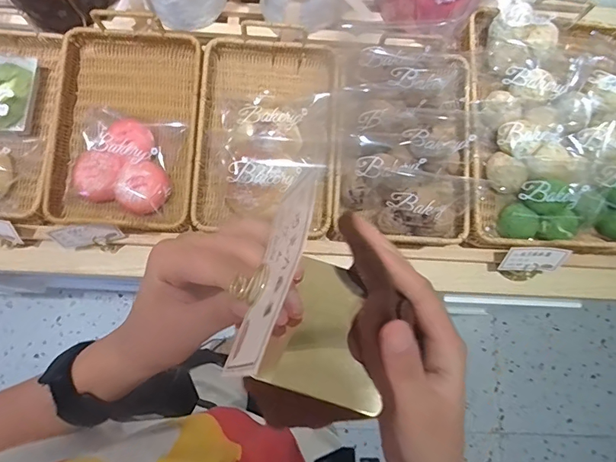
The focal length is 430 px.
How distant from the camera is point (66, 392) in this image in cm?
28.1

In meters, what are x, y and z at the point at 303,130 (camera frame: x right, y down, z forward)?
(-0.006, -0.154, 0.666)

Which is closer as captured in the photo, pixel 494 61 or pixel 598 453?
pixel 494 61

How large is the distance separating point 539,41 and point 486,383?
1.156 meters

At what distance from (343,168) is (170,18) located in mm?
368

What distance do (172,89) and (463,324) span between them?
1.209m

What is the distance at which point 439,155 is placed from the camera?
0.618 metres

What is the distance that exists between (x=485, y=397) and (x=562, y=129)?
1094 mm

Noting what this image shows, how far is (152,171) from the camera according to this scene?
2.068ft

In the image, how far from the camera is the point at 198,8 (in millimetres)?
687

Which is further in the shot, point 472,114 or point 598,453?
point 598,453

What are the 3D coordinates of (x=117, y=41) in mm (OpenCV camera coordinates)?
(-305, -303, 693)

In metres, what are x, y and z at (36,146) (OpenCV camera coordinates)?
(-0.417, -0.129, 0.666)

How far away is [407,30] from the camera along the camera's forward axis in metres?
0.650

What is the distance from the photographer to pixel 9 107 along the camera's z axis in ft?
2.119

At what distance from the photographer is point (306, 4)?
0.644 metres

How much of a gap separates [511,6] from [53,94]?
728 millimetres

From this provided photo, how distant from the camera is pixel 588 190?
24.79 inches

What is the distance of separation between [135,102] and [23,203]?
0.221 m

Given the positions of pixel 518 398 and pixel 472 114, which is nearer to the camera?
pixel 472 114

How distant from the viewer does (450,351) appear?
230mm
